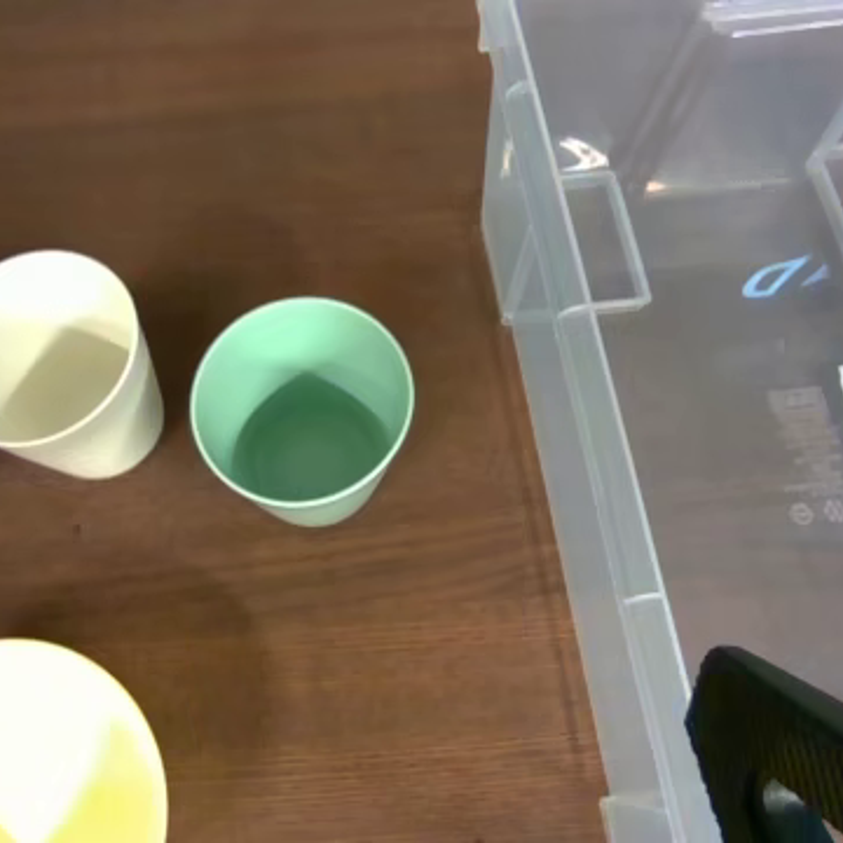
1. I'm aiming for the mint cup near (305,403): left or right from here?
Left.
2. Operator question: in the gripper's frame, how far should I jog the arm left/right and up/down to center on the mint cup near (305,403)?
1.4cm to the left; 6.9cm down.
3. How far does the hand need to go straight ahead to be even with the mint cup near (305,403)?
23.8cm.
